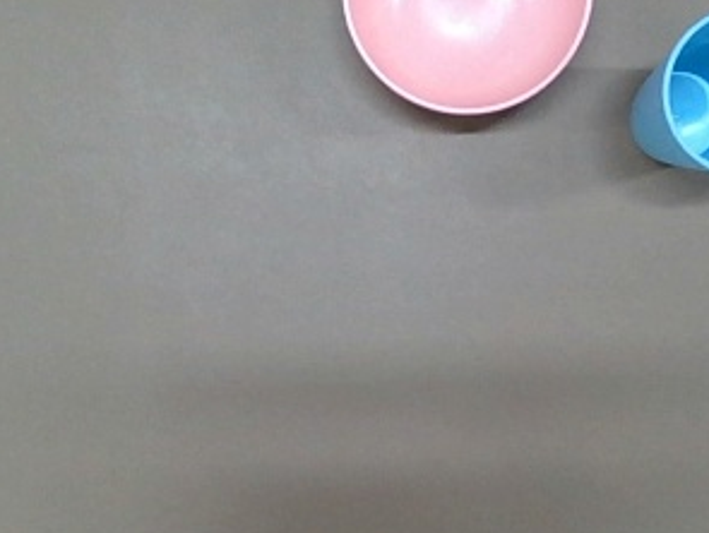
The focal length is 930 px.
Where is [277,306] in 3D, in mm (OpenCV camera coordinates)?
(-47, 25, 568)

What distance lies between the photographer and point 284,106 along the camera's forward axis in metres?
0.565

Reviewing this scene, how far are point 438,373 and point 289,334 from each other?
94mm

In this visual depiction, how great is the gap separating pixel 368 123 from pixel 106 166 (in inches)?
6.35

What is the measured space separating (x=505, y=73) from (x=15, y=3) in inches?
11.70

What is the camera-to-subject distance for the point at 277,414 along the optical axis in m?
0.570

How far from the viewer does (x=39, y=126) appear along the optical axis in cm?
56.6

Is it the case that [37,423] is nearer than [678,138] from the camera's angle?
No

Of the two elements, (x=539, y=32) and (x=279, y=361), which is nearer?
(x=539, y=32)

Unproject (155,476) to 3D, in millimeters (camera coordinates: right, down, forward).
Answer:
(-124, 131, 572)

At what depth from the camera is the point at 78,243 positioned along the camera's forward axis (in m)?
0.568

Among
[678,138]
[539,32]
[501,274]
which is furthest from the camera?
[501,274]

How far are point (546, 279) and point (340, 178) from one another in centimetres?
13.9

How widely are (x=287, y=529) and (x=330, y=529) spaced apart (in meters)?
0.027

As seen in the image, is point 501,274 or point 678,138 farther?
point 501,274

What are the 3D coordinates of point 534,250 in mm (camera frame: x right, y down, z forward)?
(109, -9, 566)

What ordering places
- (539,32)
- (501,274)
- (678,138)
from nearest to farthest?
(678,138) < (539,32) < (501,274)

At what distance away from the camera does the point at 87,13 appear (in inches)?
22.22

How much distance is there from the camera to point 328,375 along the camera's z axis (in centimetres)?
56.9

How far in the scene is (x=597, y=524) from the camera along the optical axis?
57.0 cm

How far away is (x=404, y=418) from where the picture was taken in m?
0.569

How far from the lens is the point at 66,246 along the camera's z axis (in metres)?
0.568

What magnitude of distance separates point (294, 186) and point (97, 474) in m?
0.217
